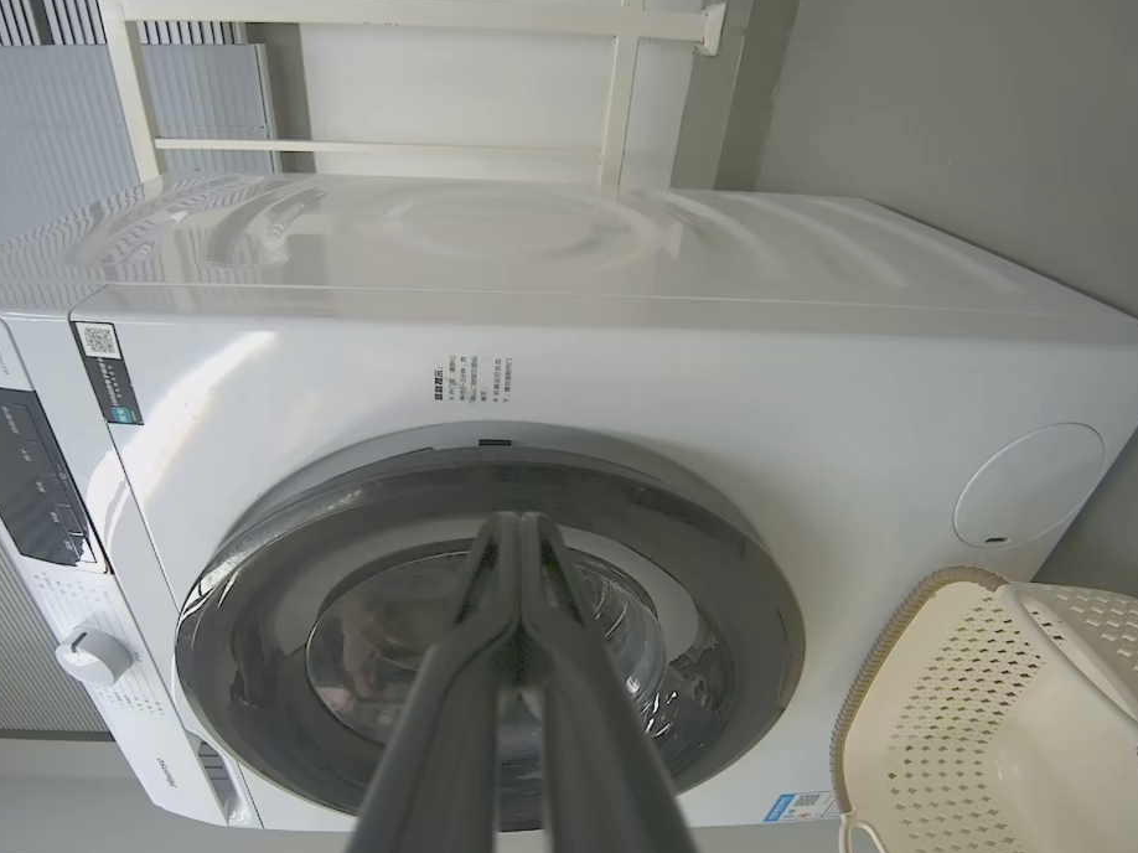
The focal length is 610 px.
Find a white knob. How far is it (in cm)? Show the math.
Position in the image: (91, 654)
Edges: (70, 634), (116, 680)
Size in the image = √((116 − 70)² + (680 − 634)²) = 65 px
True size ≈ 5.2 cm
Depth = focal length × true size / size in the image = 610 × 5.2 / 65 = 48.8 cm
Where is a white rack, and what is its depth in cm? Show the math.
Position in the image: (620, 21)
Edges: (118, 87), (632, 87)
Size in the image = 632 − 118 = 514 px
True size ≈ 79.9 cm
Depth = focal length × true size / size in the image = 610 × 79.9 / 514 = 94.8 cm
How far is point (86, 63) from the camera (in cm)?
92.6
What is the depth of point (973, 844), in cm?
47.2
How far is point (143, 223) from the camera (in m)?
0.48
